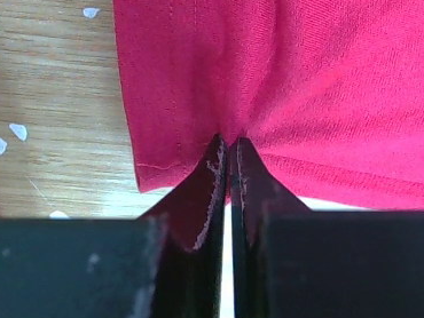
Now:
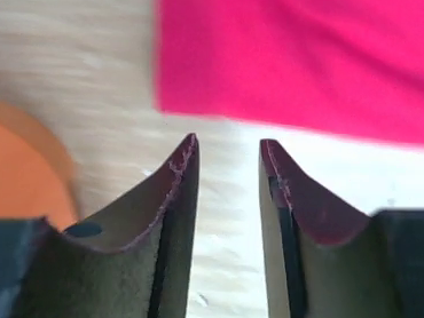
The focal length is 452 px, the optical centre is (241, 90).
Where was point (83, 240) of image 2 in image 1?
on the gripper
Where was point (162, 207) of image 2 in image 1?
on the gripper
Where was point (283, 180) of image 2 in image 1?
on the gripper
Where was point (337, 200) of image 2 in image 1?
on the gripper
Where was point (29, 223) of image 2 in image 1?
on the gripper
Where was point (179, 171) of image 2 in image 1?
on the gripper
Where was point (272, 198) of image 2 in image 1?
on the gripper
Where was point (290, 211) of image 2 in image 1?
on the gripper
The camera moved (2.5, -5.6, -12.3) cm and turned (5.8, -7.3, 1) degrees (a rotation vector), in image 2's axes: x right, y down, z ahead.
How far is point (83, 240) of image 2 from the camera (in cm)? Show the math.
In image 1: it moves with the camera, so can't triangulate
Estimated depth ≈ 7.2 cm
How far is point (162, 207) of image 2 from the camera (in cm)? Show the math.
In image 1: it moves with the camera, so can't triangulate
Estimated depth ≈ 8.8 cm
